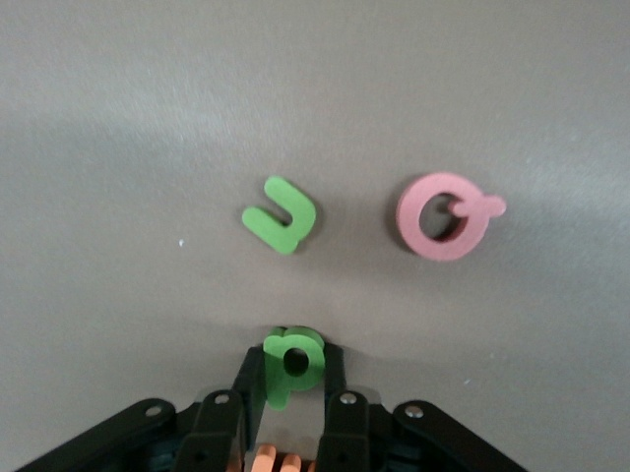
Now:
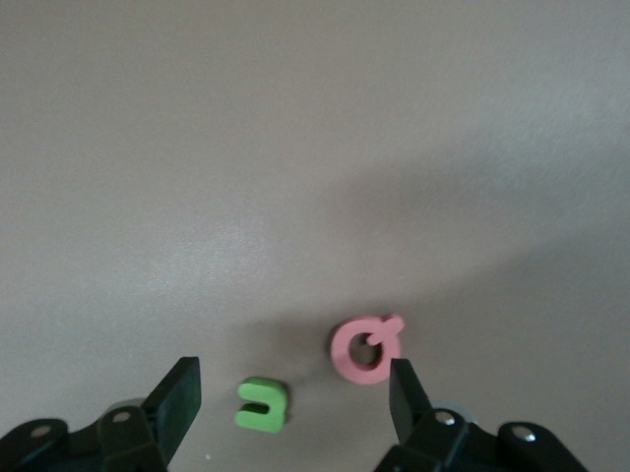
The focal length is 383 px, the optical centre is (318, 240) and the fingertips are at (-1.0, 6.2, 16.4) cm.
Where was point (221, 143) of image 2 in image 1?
out of view
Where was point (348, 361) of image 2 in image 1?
[417, 218]
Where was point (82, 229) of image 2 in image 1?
out of view
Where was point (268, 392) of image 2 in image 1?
[300, 203]
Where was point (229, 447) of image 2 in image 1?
[215, 244]
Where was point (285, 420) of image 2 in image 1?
[300, 248]
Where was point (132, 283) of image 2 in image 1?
out of view
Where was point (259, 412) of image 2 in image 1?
[277, 220]
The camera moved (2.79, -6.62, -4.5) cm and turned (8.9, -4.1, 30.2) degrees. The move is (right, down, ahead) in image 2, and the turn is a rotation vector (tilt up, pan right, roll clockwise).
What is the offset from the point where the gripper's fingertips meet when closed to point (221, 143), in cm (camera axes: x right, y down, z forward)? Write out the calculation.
Match in image 1: out of view, so can't triangulate
Depth ≈ 19.4 cm
Right of the camera = (x − centre x) × depth / focal length = (221 − 318) × 19.4 / 383 = -4.9 cm
Down from the camera = (y − centre y) × depth / focal length = (143 − 240) × 19.4 / 383 = -4.9 cm
From the fingertips = (right, down, depth) − fingertips = (-4.9, -4.9, 19.4) − (-1.0, 6.2, 16.4) = (-3.9, -11.1, 3.0) cm
Is that point where the fingertips would close? no
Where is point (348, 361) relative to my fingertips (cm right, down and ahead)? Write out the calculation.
Match in image 1: (417, 218)
Lens distortion: small
With the camera's turn undone = (417, 218) rotated by (-8.9, 4.1, -30.2) degrees = (435, 220)
Parallax in y = 220 − 361 = -141 px
Pixels from centre = 220 − 240 = -20 px
Depth = (focal length × move down − pixels from centre × move ahead) / parallax = (383 × (-6.62) − (-20) × (-4.5)) / (-141) = (-2535.46 − 90) / (-141) = -2625.46 / (-141) = 18.6 cm
Right of the camera = (x − centre x) × depth / focal length = (348 − 318) × 18.6 / 383 = 1.5 cm
Down from the camera = (y − centre y) × depth / focal length = (361 − 240) × 18.6 / 383 = 5.9 cm
From the fingertips = (right, down, depth) − fingertips = (1.5, 5.9, 18.6) − (-1.0, 6.2, 16.4) = (2.5, -0.3, 2.2) cm
Is that point where the fingertips would close? no
